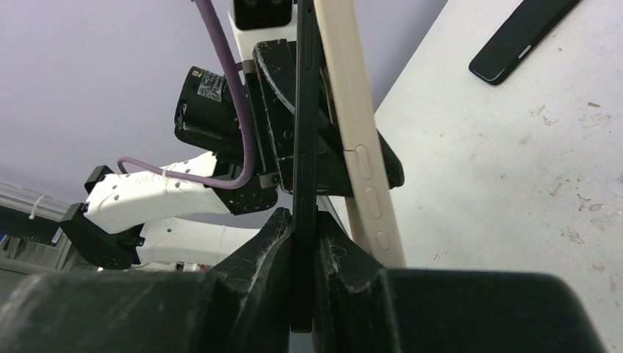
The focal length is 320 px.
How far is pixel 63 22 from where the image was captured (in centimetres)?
55.1

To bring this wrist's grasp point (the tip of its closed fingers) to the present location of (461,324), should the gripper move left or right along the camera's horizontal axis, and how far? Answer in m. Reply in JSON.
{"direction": "right", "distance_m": 0.017}

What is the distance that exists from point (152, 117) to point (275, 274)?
67.1 cm

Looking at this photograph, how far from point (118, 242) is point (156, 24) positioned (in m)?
0.402

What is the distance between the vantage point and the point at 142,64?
0.606 meters

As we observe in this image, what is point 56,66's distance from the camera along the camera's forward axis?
22.84 inches

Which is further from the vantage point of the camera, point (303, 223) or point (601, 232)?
point (601, 232)

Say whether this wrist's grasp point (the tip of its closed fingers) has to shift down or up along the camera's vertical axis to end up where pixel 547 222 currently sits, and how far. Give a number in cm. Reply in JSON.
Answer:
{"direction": "down", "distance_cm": 2.9}

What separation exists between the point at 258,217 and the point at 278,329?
0.765 metres

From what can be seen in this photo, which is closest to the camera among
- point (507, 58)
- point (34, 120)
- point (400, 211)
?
point (507, 58)

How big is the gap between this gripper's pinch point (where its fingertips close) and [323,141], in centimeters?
4.0

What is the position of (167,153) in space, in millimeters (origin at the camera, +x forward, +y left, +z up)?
(691, 309, 49)

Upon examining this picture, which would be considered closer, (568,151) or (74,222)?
(568,151)

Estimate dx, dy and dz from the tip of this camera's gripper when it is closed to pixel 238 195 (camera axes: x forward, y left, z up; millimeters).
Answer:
(189, 72, -2)

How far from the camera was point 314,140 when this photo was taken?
108 millimetres

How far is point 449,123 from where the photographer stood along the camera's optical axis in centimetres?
49.6

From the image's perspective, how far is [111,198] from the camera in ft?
1.243

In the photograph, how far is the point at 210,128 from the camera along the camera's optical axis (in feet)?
0.919

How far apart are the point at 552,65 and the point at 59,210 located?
914mm

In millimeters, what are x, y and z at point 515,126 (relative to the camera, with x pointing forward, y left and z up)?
(393, -256, 62)

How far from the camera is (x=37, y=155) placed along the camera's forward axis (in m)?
0.643

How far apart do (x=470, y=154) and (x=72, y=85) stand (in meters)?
0.705

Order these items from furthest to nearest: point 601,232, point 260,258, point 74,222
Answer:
point 74,222, point 601,232, point 260,258

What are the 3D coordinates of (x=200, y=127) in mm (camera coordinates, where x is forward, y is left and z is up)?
(281, 95, 43)

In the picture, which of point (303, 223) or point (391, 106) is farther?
point (391, 106)

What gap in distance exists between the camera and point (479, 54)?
0.479 m

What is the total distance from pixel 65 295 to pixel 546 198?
1.318 feet
